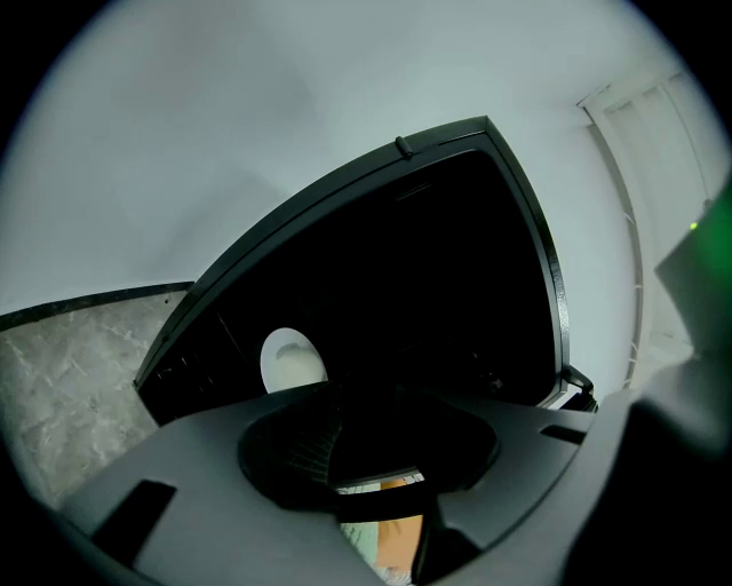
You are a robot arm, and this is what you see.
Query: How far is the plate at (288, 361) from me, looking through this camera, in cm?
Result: about 22.7 cm
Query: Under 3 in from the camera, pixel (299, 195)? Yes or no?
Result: no
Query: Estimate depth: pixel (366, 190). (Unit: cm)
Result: about 12.9 cm
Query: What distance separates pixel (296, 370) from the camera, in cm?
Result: about 22.7 cm
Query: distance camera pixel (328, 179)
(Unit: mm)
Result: about 127 mm
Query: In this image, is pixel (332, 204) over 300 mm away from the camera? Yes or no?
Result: no
